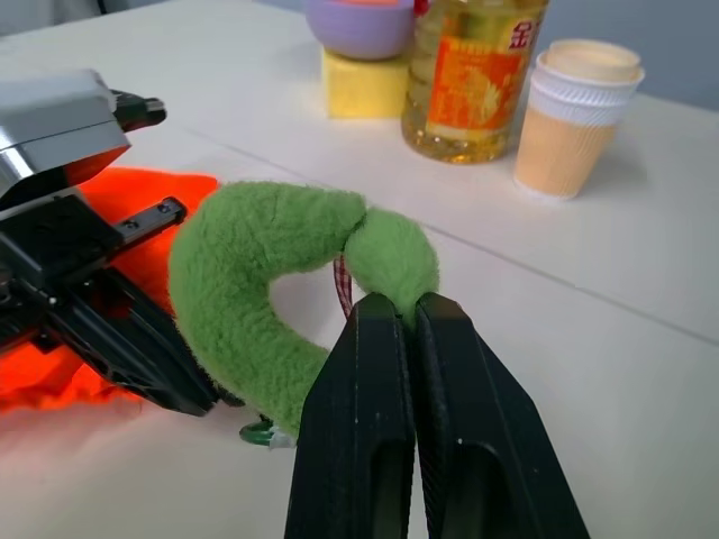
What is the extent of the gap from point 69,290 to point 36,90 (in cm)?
7.0

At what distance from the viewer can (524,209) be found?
339mm

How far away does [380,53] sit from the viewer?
16.34 inches

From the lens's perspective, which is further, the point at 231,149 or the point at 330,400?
the point at 231,149

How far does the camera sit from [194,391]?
16.7 cm

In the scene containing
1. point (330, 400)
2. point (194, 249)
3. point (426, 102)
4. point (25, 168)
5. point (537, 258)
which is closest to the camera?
point (330, 400)

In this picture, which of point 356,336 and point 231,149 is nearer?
point 356,336

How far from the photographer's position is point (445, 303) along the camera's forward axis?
88 millimetres

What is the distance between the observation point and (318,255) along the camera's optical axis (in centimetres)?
10.6

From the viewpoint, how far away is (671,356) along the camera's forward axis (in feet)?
0.806

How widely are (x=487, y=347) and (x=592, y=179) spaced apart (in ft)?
1.170

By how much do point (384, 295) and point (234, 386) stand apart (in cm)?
3.8

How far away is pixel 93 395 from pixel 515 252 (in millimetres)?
261

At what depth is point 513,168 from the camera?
378 mm

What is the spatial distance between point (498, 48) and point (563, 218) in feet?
0.452

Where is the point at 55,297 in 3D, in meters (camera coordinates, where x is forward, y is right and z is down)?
(0.158, -0.108, 0.010)

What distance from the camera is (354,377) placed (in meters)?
0.067

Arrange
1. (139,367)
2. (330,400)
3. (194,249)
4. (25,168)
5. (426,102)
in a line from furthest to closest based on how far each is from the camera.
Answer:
(426,102), (139,367), (25,168), (194,249), (330,400)

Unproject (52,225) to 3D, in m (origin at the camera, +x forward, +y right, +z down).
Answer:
(0.162, -0.112, -0.016)

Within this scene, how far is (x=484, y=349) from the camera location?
7.3 centimetres

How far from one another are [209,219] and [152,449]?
14.3 centimetres

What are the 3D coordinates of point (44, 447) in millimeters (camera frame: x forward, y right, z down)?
(194, -138, 79)

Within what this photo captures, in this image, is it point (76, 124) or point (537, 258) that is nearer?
point (76, 124)
